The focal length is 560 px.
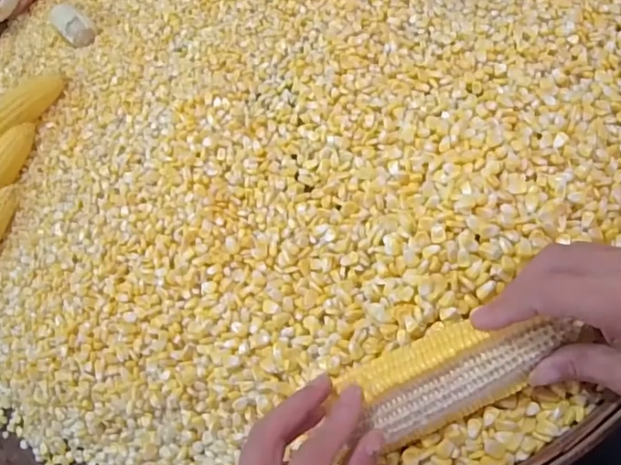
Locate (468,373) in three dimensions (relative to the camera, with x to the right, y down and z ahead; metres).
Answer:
(0.093, 0.084, 0.319)

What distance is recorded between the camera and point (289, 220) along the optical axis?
484 mm

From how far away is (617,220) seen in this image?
36.3 cm

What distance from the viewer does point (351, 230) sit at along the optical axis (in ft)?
1.48

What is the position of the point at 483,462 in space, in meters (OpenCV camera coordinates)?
(0.106, 0.146, 0.319)

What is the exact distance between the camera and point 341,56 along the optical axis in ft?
1.78

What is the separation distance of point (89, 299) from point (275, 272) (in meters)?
0.20

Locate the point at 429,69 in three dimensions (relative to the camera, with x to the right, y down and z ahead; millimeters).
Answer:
(111, -155, 510)

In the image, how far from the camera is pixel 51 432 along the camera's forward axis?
0.49 meters

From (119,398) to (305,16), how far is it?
44.0 centimetres

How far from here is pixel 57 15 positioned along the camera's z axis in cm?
80.5

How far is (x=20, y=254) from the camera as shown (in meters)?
0.61

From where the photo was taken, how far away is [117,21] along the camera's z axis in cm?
76.0

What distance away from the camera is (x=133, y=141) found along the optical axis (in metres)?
0.60

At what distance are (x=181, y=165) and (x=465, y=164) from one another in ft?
0.93
